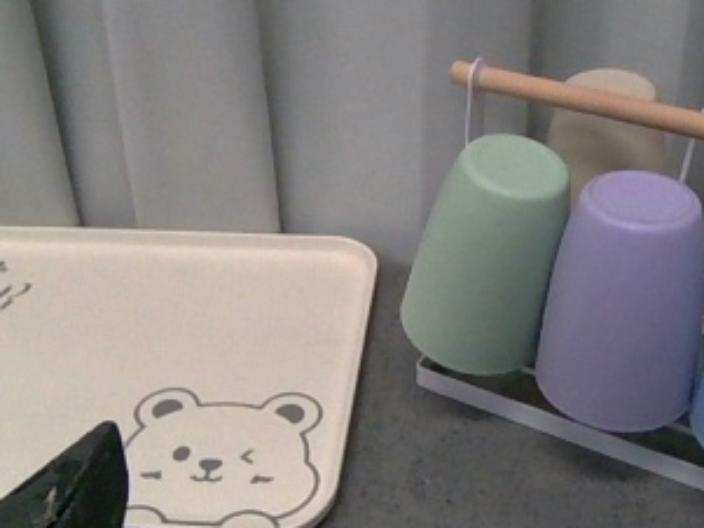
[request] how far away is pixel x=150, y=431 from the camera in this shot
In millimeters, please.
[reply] about 522 mm
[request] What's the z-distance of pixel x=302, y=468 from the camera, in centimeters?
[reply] about 48.7 cm
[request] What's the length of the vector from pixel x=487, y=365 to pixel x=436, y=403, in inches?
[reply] about 3.1 in
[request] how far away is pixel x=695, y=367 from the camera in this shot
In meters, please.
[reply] about 0.421 m
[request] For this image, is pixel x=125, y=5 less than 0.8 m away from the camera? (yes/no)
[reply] yes
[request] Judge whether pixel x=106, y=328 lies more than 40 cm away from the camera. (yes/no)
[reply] yes
